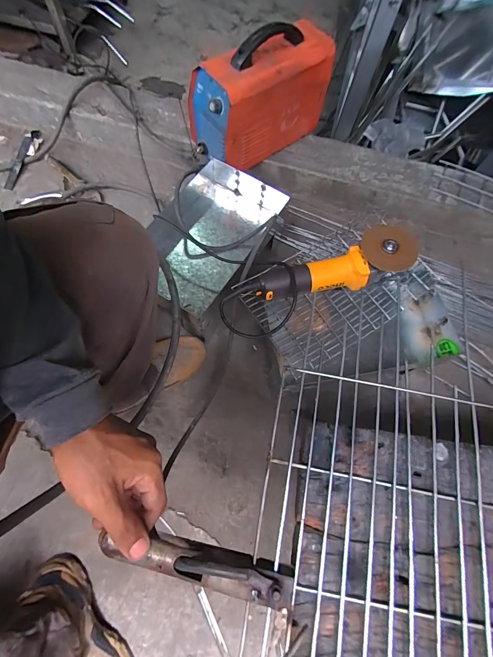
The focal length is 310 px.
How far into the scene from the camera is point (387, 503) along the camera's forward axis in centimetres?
29.3

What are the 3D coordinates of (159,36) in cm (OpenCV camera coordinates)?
(-46.1, -154.7, 164.0)

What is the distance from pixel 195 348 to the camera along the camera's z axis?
2.303 ft

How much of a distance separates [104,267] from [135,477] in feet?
0.65

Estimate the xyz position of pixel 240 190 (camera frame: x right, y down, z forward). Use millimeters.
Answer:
(-16, -350, 782)

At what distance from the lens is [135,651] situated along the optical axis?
0.55m

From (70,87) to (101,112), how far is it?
127 mm

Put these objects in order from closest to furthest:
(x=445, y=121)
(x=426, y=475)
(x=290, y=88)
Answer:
(x=426, y=475) < (x=290, y=88) < (x=445, y=121)

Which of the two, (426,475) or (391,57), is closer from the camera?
(426,475)

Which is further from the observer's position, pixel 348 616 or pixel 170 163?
pixel 170 163

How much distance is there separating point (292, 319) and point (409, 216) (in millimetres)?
558

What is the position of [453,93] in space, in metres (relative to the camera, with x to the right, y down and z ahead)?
(0.820, -0.933, 1.227)

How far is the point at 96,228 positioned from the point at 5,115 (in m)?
0.99

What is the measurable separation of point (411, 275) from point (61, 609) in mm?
856

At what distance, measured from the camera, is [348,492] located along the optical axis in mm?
292

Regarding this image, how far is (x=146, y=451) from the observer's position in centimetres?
27.6

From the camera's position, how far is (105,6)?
4.680 feet

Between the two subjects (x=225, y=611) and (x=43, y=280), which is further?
(x=225, y=611)

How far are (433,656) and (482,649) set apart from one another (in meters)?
0.04

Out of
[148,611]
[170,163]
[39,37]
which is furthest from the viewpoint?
[39,37]

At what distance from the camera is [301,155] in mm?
854

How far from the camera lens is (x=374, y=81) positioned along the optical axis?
4.288 ft

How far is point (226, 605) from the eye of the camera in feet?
1.89
